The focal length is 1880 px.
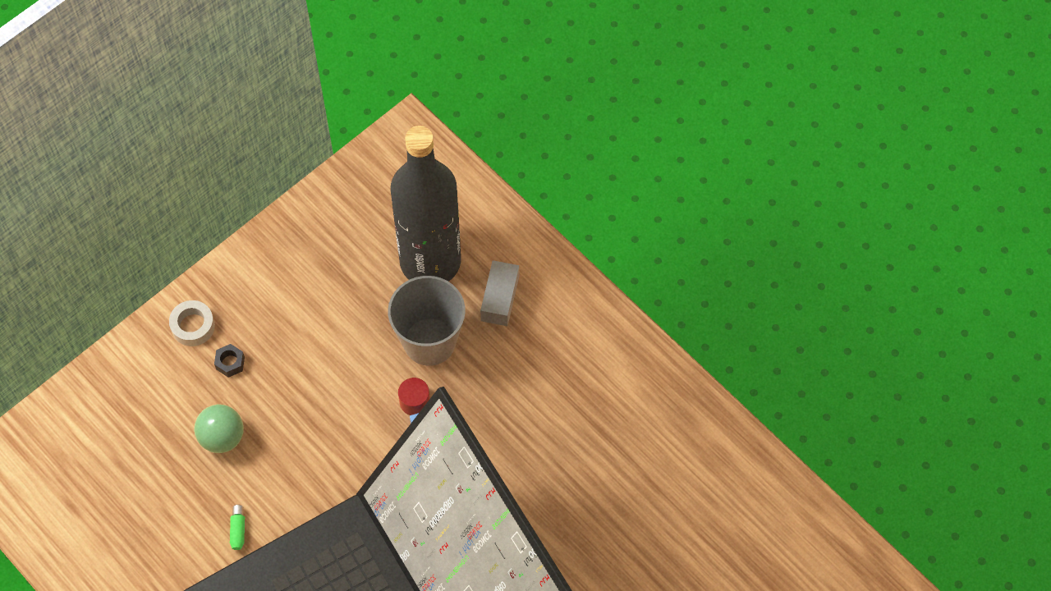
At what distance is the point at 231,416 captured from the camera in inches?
85.55

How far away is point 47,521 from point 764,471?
0.835m

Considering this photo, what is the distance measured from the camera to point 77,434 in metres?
2.216

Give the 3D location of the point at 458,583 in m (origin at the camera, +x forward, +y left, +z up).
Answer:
(2.067, 0.074, -0.316)

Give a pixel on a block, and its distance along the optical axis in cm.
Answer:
(499, 293), 226.3 cm

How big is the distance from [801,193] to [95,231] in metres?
1.195

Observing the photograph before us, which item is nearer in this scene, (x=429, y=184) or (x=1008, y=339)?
(x=429, y=184)

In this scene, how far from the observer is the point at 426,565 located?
6.898 feet

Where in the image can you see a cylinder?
(413, 396)

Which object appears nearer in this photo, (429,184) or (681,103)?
(429,184)

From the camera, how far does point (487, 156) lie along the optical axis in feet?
10.364

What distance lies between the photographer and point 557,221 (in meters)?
3.108

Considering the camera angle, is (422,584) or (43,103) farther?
(43,103)

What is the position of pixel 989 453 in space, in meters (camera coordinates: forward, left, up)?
(2.940, -0.726, -0.247)

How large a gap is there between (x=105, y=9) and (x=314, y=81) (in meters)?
0.529

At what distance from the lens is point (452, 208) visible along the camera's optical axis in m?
2.152

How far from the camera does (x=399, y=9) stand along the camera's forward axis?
3282 mm

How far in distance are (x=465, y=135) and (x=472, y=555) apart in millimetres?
1262

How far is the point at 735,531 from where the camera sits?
2170mm
